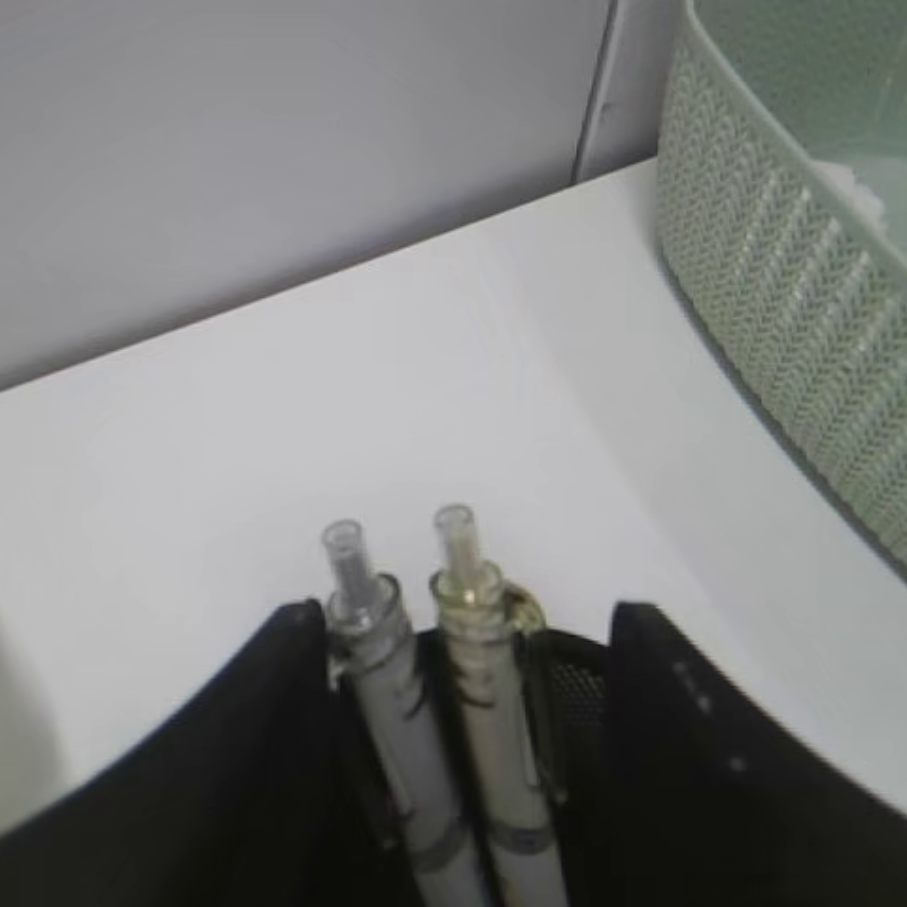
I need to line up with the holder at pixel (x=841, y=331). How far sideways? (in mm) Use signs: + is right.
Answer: +94
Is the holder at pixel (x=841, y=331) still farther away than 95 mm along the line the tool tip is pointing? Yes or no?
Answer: Yes.
